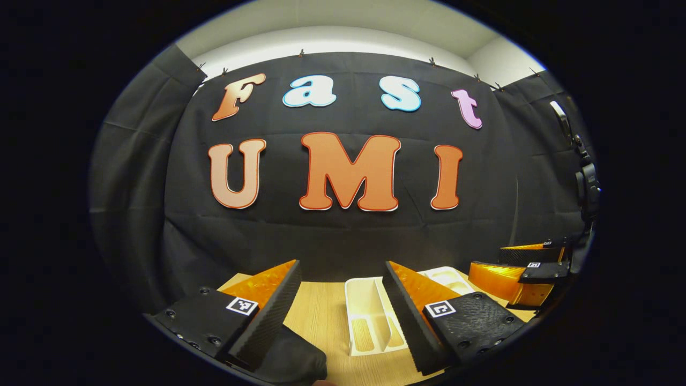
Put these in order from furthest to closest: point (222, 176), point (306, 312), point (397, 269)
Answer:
point (222, 176) → point (306, 312) → point (397, 269)

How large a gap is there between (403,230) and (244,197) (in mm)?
647

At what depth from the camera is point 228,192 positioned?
1.947 feet

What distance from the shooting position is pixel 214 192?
0.586 metres

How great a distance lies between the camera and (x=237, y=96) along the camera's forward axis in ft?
1.829

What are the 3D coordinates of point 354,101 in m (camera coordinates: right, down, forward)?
(0.048, -0.417, 0.561)

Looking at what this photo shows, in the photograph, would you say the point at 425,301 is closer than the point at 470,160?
Yes

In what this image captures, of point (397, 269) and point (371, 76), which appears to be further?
point (371, 76)

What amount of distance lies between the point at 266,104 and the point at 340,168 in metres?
0.445

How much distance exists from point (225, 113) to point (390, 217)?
882 millimetres

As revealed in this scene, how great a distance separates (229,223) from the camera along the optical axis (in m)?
0.612

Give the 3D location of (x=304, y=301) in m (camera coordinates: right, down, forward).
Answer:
(-0.139, 0.437, 0.524)

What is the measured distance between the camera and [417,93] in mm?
560

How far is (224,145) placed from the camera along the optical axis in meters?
0.574

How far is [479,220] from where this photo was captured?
622mm

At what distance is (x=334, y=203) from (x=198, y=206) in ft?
2.076

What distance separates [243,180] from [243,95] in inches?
18.14

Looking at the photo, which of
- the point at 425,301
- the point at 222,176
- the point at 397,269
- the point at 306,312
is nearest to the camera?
the point at 425,301

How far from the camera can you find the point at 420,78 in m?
0.554

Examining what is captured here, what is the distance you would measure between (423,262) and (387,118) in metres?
0.715

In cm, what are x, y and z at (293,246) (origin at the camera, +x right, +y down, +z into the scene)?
(-19.4, 22.3, 64.4)

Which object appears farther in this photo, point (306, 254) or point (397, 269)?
point (306, 254)

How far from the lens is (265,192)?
60.0 cm
